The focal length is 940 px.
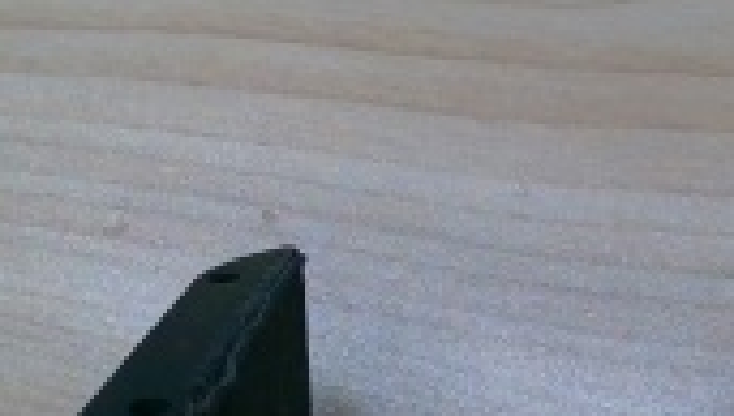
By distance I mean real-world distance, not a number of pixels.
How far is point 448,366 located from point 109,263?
0.045m

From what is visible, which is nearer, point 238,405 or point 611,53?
point 238,405

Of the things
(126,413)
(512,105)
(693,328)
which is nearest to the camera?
(126,413)

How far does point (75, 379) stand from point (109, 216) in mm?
23

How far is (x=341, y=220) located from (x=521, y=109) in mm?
30

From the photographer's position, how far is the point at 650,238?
0.116 metres

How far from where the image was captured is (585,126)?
0.127m

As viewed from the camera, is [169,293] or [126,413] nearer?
[126,413]

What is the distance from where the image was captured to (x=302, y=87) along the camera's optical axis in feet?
0.447

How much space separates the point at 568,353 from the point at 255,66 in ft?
0.205

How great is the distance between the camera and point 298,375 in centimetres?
8.9

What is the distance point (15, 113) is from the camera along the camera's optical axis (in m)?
0.139

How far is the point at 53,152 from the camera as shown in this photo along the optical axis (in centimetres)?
13.4

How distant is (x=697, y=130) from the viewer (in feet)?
0.410

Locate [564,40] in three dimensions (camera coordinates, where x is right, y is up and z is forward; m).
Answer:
(0.029, 0.024, 0.136)

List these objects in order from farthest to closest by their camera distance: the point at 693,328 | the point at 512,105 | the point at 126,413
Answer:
the point at 512,105 > the point at 693,328 > the point at 126,413

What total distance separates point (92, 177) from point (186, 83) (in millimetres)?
19

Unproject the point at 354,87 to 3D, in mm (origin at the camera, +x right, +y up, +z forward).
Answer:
(-1, 17, 135)

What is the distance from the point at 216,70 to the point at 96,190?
0.025m

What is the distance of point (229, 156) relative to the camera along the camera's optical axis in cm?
13.1

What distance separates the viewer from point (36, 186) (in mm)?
131

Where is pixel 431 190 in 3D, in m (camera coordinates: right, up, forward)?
(0.009, 0.002, 0.124)

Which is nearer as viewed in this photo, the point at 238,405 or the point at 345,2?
the point at 238,405
